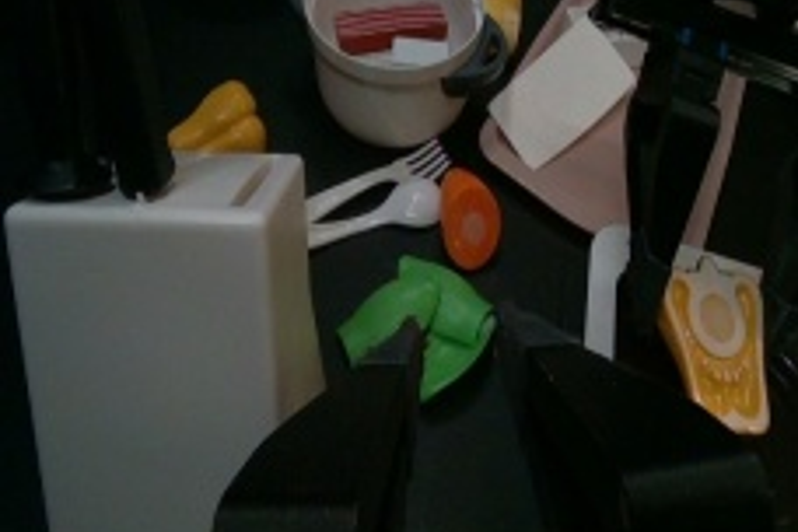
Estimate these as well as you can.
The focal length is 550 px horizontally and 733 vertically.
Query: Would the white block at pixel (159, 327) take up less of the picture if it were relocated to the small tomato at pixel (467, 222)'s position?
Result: Yes.
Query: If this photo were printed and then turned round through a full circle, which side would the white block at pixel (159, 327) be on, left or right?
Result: Left.
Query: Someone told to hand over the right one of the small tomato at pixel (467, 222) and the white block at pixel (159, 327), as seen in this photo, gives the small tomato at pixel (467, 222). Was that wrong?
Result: No.
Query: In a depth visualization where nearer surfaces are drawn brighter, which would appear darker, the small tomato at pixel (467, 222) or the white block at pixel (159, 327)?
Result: The small tomato.
